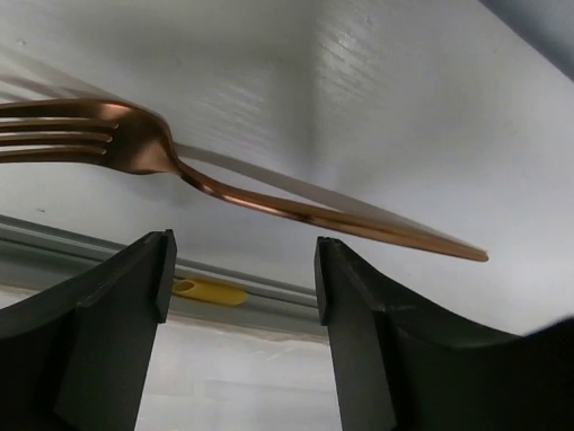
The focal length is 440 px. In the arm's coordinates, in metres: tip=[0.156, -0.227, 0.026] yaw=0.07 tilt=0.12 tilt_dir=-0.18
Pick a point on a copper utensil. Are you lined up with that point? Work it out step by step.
Copper utensil: at (113, 133)
Going straight down, the gripper lands at: (237, 203)
Offset right in the picture ≈ -0.034 m
Offset up in the picture ≈ 0.039 m
Picture right, in the arm's axes = (cos(yaw), sin(yaw)) = (cos(0.07), sin(0.07)) = (0.998, 0.070)
Picture up, in the arm's axes = (-sin(yaw), cos(yaw)) = (-0.070, 0.998)
Move = offset right × picture right + offset up × picture up = -0.034 × (0.998, 0.070) + 0.039 × (-0.070, 0.998) = (-0.037, 0.037) m
New position = tip + move = (0.156, -0.227) + (-0.037, 0.037) = (0.119, -0.190) m
Length of the move = √((-0.037)² + 0.037²) = 0.052 m
Lined up (within 0.02 m)? 0.052 ≥ 0.02, so no
